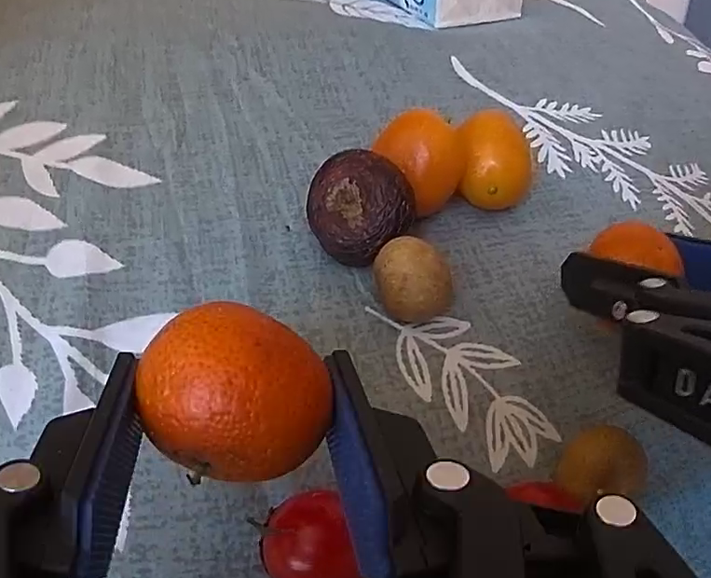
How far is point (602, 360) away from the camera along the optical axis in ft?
0.64

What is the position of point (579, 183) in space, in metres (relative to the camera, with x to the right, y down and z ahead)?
(0.111, -0.047, 0.262)

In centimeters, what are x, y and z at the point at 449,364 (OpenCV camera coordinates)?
(3.1, 2.5, 18.6)

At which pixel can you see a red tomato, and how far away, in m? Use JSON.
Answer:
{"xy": [314, 541], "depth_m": 0.121}

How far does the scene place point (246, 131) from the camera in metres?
0.25

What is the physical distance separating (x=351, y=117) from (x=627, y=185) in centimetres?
14.6

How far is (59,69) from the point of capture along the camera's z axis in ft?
0.86

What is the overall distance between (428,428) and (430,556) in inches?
3.91

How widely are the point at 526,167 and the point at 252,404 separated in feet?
0.56

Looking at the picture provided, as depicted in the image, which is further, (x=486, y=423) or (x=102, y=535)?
(x=486, y=423)

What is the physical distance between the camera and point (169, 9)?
1.053ft

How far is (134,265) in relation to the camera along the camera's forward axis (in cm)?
19.0

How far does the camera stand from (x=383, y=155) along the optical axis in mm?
205

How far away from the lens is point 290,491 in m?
0.15

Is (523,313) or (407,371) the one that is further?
(523,313)

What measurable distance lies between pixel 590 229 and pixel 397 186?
0.10m

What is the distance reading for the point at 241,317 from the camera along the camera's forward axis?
10.6cm

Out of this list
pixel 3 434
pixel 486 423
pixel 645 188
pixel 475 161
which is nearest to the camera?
pixel 3 434
